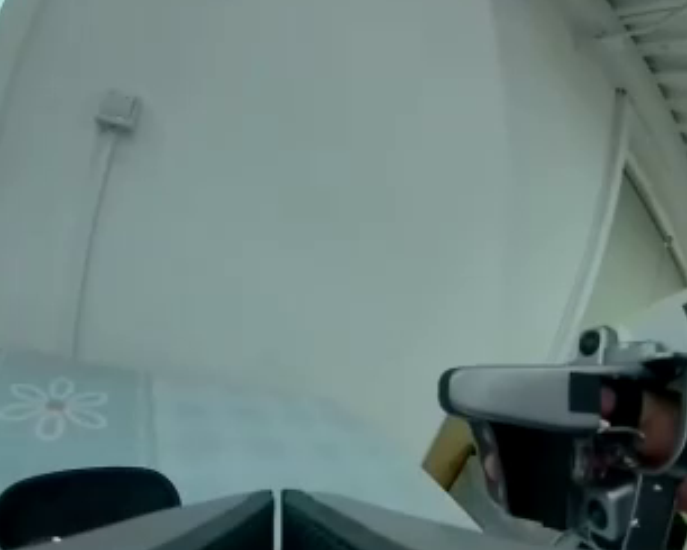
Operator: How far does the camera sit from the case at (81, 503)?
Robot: 196 mm
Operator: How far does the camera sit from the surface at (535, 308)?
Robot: 1378 mm
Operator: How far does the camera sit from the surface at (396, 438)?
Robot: 1164 mm
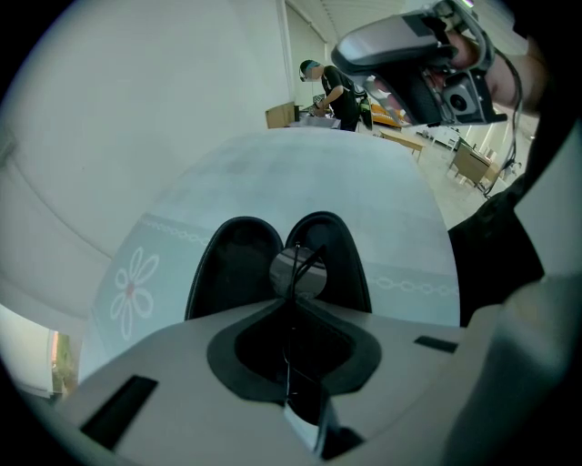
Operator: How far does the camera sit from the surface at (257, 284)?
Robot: 132 mm
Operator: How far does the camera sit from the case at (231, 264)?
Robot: 133 mm
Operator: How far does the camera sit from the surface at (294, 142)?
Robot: 324 mm
